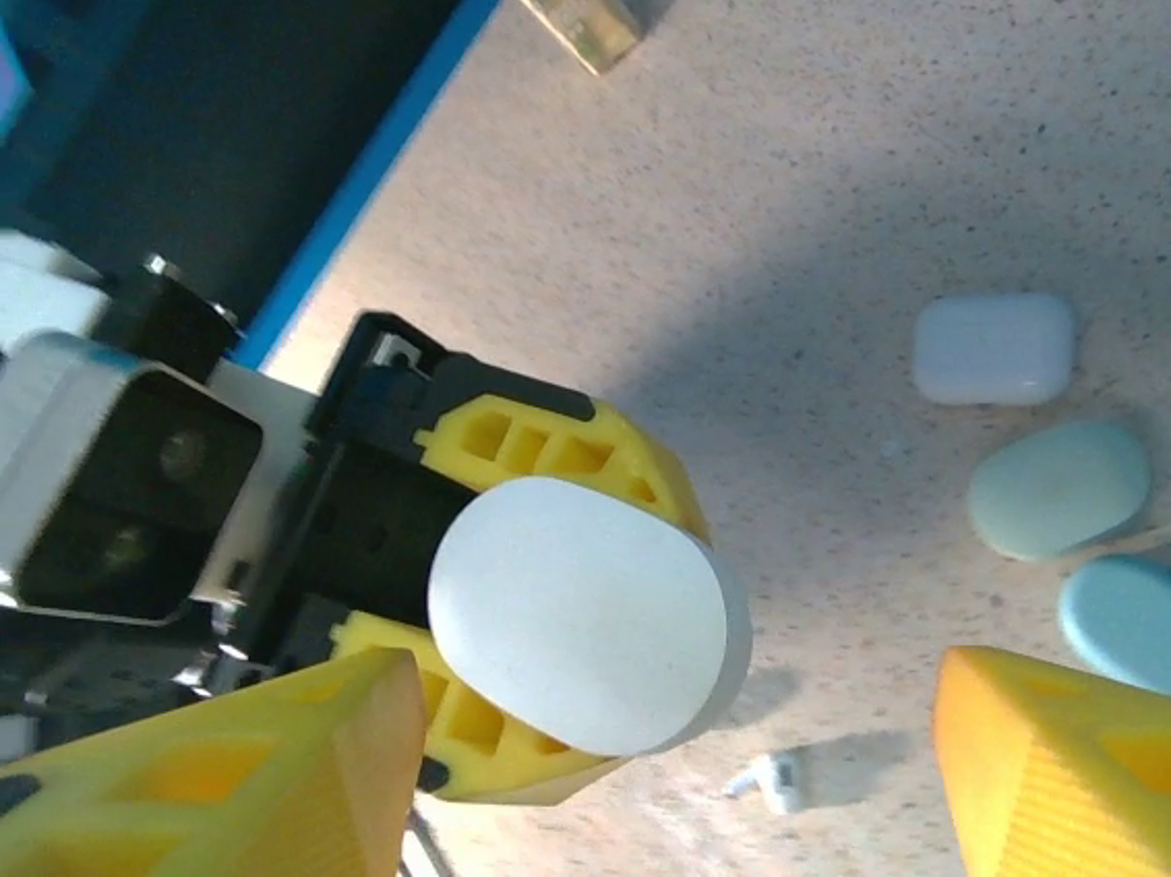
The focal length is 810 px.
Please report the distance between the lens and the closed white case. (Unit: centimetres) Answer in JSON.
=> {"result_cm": 13.5}
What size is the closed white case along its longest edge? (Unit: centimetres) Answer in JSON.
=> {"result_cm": 6.1}
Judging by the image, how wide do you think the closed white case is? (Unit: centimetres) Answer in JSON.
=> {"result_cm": 4.0}
